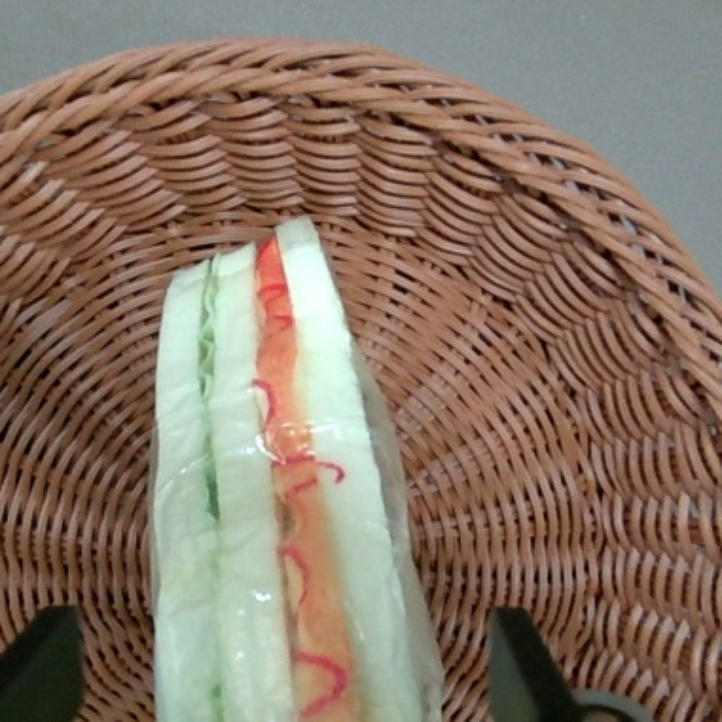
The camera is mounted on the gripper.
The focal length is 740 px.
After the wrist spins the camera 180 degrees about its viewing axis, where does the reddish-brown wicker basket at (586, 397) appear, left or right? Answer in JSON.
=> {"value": "left"}
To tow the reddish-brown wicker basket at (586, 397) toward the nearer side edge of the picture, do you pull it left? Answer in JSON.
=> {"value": "no"}
